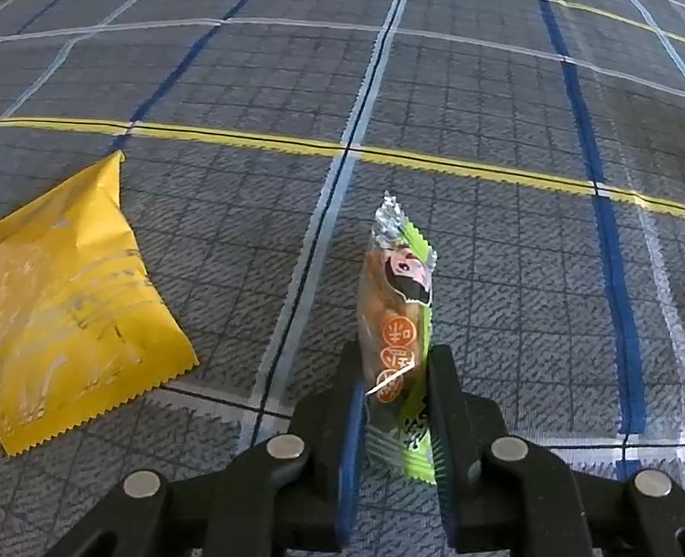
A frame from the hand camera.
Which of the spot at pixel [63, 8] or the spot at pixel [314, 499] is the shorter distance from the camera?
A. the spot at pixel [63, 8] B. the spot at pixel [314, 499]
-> B.
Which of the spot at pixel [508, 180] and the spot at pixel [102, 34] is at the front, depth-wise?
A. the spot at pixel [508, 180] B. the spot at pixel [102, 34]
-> A.
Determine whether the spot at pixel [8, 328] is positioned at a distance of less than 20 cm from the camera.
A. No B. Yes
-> B.
